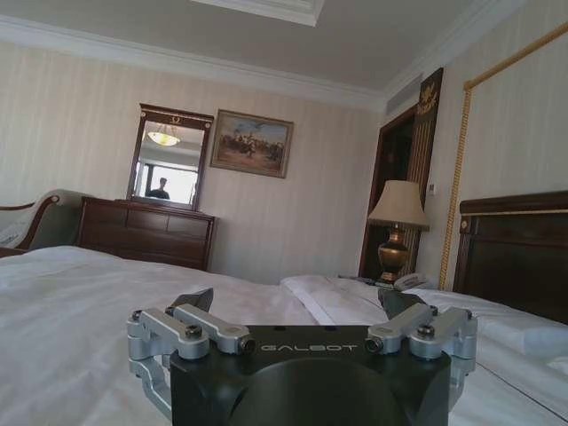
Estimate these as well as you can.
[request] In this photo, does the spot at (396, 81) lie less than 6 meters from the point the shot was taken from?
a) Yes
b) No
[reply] a) Yes
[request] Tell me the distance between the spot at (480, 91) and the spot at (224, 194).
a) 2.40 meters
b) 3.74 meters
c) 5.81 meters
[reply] a) 2.40 meters
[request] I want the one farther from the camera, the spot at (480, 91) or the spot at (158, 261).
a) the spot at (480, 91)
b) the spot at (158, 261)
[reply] b) the spot at (158, 261)
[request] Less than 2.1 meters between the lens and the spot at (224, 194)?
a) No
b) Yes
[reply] a) No
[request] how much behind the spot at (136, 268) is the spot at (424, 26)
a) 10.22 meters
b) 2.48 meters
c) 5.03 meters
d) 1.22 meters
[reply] d) 1.22 meters
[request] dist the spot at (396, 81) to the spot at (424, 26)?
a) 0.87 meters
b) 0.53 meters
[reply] a) 0.87 meters
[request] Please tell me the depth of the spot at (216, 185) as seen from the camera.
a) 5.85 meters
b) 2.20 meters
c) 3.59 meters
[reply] c) 3.59 meters
